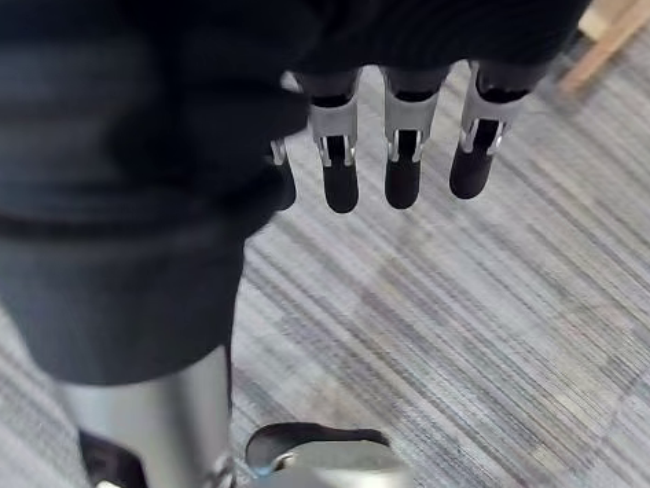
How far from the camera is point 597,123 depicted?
24.49 inches

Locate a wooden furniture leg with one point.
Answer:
[642,3]

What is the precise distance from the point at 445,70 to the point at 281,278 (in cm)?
46.5

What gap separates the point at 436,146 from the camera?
60.8 cm

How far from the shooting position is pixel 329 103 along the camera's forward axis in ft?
0.455

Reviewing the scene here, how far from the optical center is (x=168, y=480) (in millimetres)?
69

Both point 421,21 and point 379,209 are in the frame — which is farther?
point 379,209

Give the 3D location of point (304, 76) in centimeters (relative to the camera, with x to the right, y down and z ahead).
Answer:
(-0.4, -3.8, 10.5)

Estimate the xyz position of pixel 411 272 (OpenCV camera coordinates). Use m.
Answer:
(0.117, 0.039, 0.575)

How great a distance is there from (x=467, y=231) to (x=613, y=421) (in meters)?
0.324

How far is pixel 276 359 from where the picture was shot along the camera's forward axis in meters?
0.548

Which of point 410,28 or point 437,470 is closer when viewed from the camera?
point 410,28

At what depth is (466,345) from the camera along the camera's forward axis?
1.840ft

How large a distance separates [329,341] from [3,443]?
40.4cm

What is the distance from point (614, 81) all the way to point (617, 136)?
0.271ft

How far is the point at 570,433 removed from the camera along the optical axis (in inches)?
21.37

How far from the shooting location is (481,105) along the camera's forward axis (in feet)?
0.460
